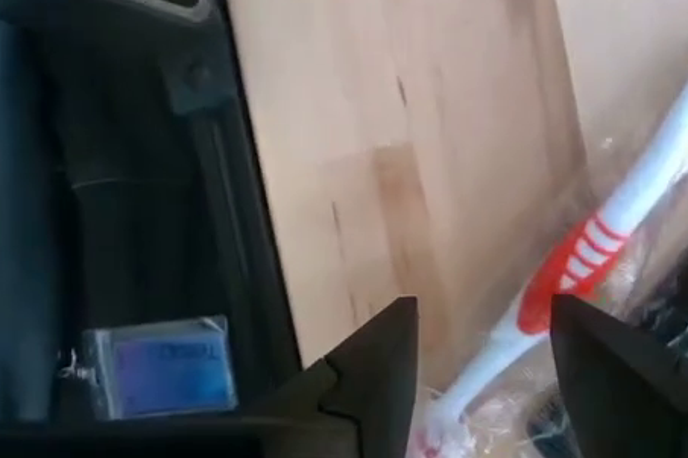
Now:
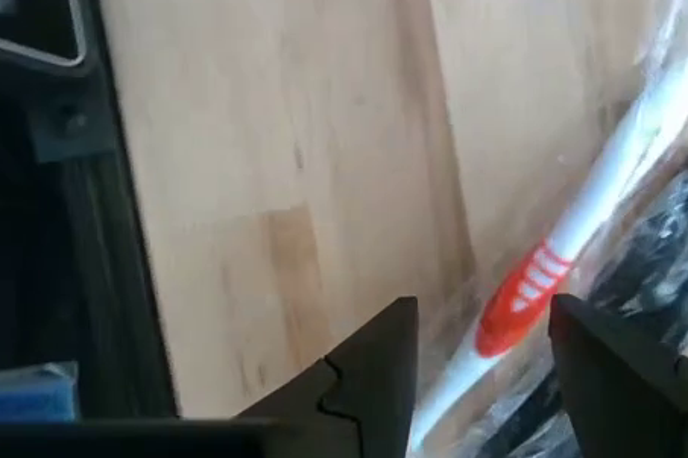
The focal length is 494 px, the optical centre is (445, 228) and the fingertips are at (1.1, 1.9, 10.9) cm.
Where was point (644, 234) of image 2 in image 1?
out of view
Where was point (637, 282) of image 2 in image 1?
out of view
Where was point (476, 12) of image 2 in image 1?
out of view
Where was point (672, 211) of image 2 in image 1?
out of view
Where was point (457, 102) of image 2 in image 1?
[571, 18]
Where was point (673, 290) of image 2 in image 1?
out of view
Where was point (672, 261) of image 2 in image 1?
out of view
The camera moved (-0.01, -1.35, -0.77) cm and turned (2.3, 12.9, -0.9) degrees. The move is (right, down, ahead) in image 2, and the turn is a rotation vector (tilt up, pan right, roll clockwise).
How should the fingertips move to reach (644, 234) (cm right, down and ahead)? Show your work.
Match in image 1: out of view, so can't triangulate
Depth by eye ≈ 13.1 cm
Right of the camera = (x − centre x) × depth / focal length = (644 − 445) × 13.1 / 494 = 5.3 cm
Down from the camera = (y − centre y) × depth / focal length = (234 − 228) × 13.1 / 494 = 0.2 cm
From the fingertips = (right, down, depth) − fingertips = (5.3, 0.2, 13.1) − (1.1, 1.9, 10.9) = (4.2, -1.7, 2.2) cm
If I closed now, would that point be between the fingertips? no
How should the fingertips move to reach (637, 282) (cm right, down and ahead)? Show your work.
Match in image 1: out of view, so can't triangulate
Depth by eye ≈ 13.2 cm
Right of the camera = (x − centre x) × depth / focal length = (637 − 445) × 13.2 / 494 = 5.1 cm
Down from the camera = (y − centre y) × depth / focal length = (282 − 228) × 13.2 / 494 = 1.4 cm
From the fingertips = (right, down, depth) − fingertips = (5.1, 1.4, 13.2) − (1.1, 1.9, 10.9) = (4.0, -0.5, 2.3) cm
If I closed now, would that point be between the fingertips? no
